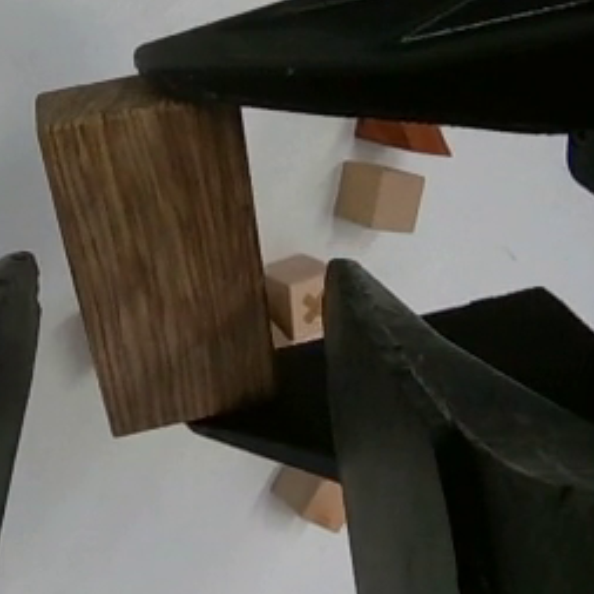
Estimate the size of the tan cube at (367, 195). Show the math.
Actual span ≈ 4.1 cm
Opposite edges: (338, 189), (418, 206)
Apparent span = √((418 - 338)² + (206 - 189)²) = 82 px
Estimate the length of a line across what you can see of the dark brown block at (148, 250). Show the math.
Actual span ≈ 3.0 cm
Opposite edges: (70, 267), (254, 228)
Apparent span = √((254 - 70)² + (267 - 228)²) = 188 px
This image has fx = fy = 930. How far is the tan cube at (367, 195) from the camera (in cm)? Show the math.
Depth = focal length · actual span / apparent span = 930 · 4.1 / 82 = 46.5 cm
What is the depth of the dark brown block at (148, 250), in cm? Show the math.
Depth = focal length · actual span / apparent span = 930 · 3.0 / 188 = 14.8 cm
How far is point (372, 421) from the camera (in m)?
0.099
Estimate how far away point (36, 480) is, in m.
0.417
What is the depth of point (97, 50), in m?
0.398
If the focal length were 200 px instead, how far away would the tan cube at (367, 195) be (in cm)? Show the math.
Depth = focal length · actual span / apparent span = 200 · 4.1 / 82 = 10.0 cm
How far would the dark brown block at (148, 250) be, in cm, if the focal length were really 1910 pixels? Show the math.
Depth = focal length · actual span / apparent span = 1910 · 3.0 / 188 = 30.5 cm
